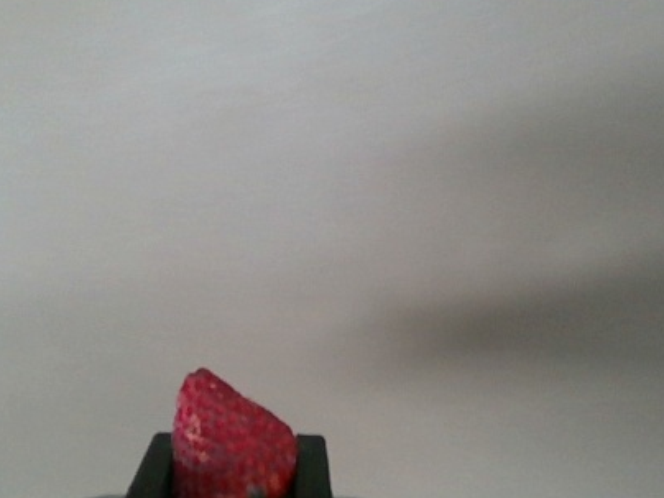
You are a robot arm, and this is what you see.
Operator: Which is closer to where the photo was taken from, the spot at pixel column 592, row 362 or the spot at pixel column 622, row 35?
Robot: spot at pixel column 622, row 35
Operator: Which is closer to where the photo was taken from, the spot at pixel column 423, row 15 or the spot at pixel column 35, row 465?
Robot: spot at pixel column 423, row 15
Operator: Taking 15 in as the threshold, is the spot at pixel column 143, row 43 beyond it from the camera? Yes or no?
Robot: no
Operator: Please report the distance between the lens and the spot at pixel column 202, row 222. Measure in inches.
Robot: 10.5
Operator: Please give distance of the spot at pixel column 35, row 465 from the spot at pixel column 423, row 15. Measure in inches.
Robot: 11.4
Operator: Tell me the distance from the viewpoint to the spot at pixel column 13, row 40. Measure in inches.
Robot: 10.2
Operator: I want to know how far the spot at pixel column 13, row 40 is from the spot at pixel column 202, row 222. Measure in inches.
Robot: 4.4
Operator: Give an estimate of the distance between the spot at pixel column 622, row 35 and the spot at pixel column 592, row 362. Measure in inches.
Robot: 4.7
